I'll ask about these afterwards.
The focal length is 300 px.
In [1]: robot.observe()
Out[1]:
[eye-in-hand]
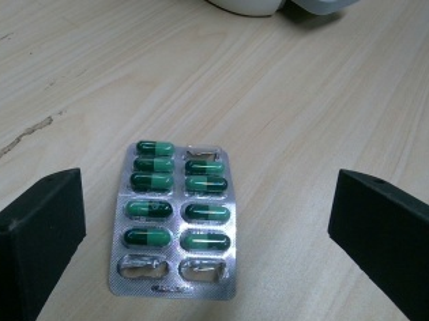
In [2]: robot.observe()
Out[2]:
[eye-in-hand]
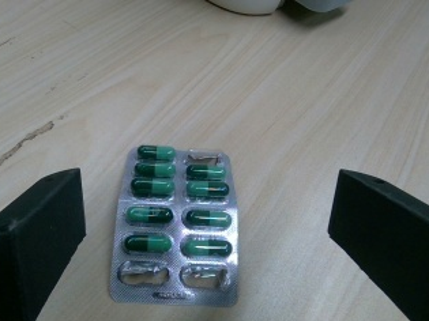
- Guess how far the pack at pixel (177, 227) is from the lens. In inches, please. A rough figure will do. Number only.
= 5
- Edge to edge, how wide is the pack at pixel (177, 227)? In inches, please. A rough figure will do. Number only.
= 2
